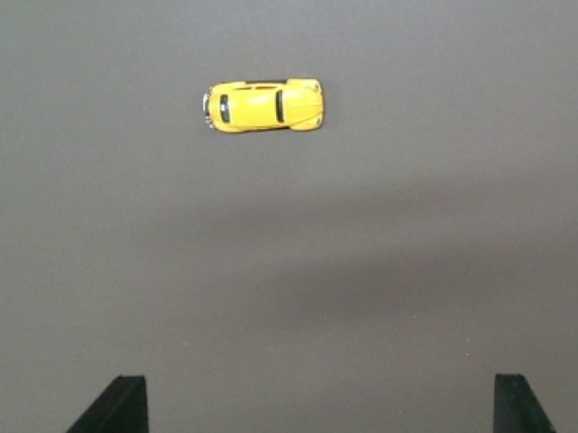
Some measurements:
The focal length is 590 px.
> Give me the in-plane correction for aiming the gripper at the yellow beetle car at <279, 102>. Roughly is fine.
6 centimeters left / 8 centimeters up
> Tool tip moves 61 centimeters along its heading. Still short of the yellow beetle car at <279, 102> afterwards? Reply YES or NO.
NO
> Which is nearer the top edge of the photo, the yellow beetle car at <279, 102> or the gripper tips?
the yellow beetle car at <279, 102>
